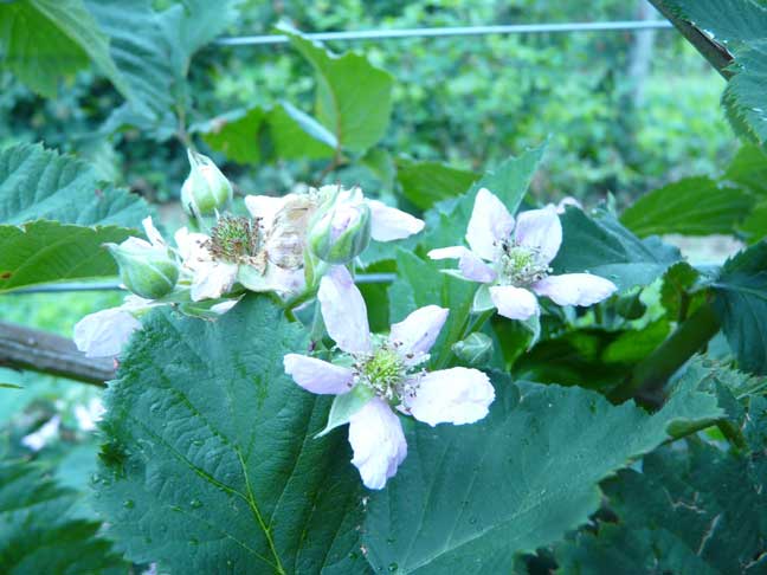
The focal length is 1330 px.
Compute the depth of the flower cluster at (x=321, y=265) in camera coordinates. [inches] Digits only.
10.0
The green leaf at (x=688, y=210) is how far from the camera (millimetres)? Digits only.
373
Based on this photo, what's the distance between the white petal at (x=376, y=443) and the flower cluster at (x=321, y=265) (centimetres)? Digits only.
3.8
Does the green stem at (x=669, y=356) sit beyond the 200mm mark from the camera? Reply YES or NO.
YES
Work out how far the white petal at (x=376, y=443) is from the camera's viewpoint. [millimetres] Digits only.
238
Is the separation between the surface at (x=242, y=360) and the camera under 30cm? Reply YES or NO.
YES
